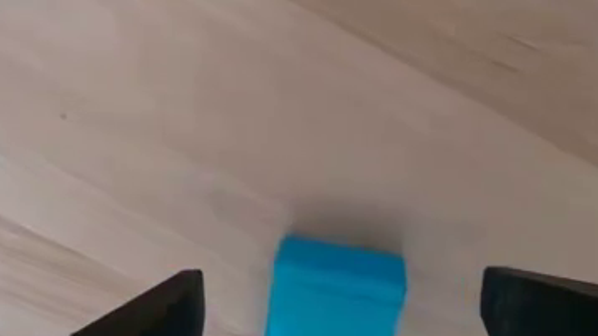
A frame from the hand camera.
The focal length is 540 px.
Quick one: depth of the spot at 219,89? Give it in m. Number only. 0.141
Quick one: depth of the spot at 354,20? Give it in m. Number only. 0.131
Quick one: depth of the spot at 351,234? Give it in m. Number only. 0.151
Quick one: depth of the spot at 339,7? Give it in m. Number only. 0.130
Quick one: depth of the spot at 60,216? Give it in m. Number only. 0.161
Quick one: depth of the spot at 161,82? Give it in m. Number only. 0.142
